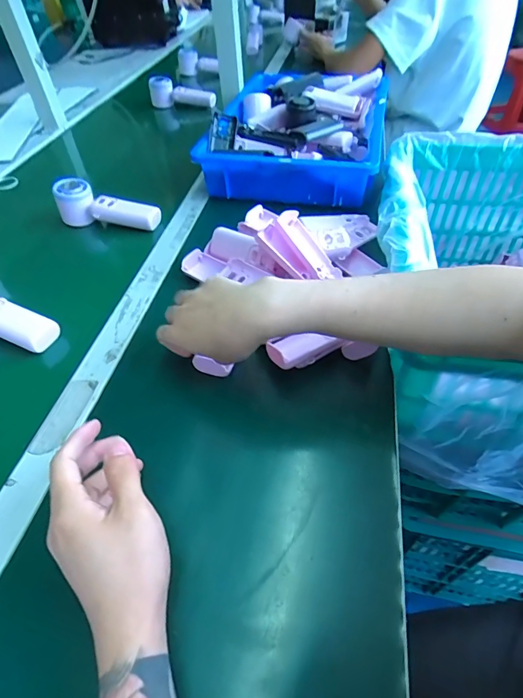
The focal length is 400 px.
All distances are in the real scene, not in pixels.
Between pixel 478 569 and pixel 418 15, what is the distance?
47.29 inches

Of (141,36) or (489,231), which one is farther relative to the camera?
(141,36)

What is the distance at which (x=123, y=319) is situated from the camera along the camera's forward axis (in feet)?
1.603

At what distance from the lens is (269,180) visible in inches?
24.48

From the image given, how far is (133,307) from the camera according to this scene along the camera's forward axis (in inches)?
19.86

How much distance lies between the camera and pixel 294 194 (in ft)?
2.074

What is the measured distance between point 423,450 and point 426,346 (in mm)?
178

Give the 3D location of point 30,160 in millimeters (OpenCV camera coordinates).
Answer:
(-481, -392, 828)

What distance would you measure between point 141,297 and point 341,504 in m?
0.359

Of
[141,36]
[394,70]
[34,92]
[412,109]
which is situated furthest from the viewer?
[141,36]

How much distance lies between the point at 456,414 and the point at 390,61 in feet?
3.205

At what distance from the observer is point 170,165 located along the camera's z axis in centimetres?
174.4

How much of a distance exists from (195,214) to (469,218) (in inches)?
19.14

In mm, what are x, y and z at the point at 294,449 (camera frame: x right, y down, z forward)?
(41, 122, 482)

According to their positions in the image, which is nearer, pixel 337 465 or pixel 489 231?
pixel 337 465

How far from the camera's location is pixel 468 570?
74.7 centimetres

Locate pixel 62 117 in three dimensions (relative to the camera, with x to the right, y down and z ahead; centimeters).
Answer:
(-46.1, -53.6, 92.2)

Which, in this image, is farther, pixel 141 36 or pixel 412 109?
pixel 141 36

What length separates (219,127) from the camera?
0.660 m

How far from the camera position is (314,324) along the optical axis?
32.1 centimetres

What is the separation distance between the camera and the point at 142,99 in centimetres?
143.9

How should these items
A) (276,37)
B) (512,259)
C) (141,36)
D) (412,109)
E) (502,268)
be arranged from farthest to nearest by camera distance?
(276,37) > (141,36) > (412,109) > (512,259) > (502,268)

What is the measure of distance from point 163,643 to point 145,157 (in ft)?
6.324
